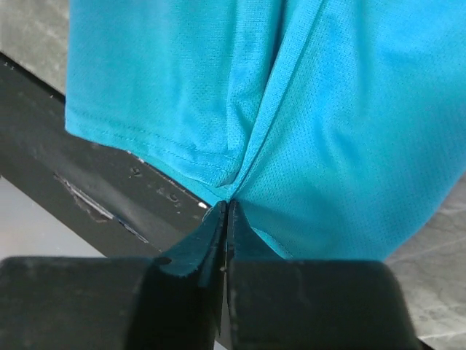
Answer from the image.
Relative to the end effector, the teal-blue cloth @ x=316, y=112 falls on the right.
In the gripper's forward direction, the gap from the tips to the teal-blue cloth measures 0.7 inches.
